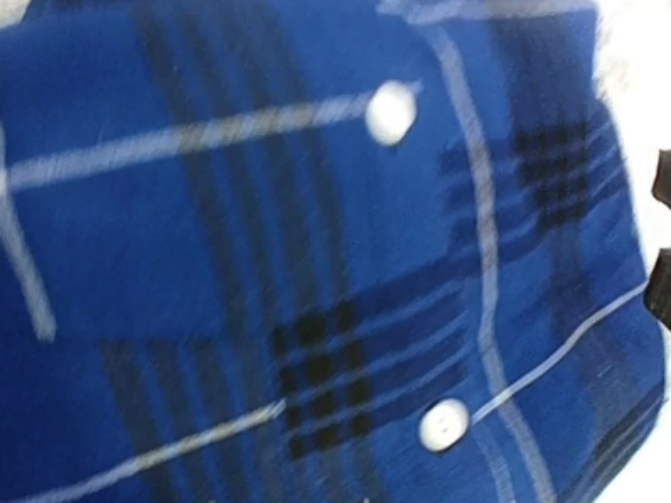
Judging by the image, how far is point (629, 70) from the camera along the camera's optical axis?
1.061 feet

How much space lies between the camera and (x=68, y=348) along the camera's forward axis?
0.102 metres

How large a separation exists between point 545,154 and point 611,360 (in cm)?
8.6

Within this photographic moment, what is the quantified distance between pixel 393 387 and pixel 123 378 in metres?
0.071

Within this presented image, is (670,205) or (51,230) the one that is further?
(670,205)

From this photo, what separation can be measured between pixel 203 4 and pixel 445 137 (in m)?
0.073

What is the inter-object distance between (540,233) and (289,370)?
0.103 m

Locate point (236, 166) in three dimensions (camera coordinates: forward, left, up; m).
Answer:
(0.118, 0.021, 0.018)

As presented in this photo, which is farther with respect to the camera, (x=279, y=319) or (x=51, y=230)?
(x=279, y=319)

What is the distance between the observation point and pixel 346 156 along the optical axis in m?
0.132

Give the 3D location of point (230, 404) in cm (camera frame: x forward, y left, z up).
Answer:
(12.2, 2.3, -3.4)

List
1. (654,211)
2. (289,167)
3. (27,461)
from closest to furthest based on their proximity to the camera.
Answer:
1. (27,461)
2. (289,167)
3. (654,211)

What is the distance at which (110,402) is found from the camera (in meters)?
0.106

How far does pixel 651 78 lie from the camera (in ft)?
1.115

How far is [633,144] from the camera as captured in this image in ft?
1.021

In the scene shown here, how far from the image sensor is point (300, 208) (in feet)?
0.414

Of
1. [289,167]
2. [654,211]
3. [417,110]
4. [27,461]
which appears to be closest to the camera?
[27,461]

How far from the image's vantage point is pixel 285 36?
12.7 centimetres

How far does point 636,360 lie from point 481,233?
11.0 centimetres

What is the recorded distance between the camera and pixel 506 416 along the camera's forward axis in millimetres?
172

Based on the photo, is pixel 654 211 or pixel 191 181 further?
pixel 654 211

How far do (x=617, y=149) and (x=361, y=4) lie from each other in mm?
135

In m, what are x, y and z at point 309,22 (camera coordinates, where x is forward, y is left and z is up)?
(0.131, 0.006, 0.056)
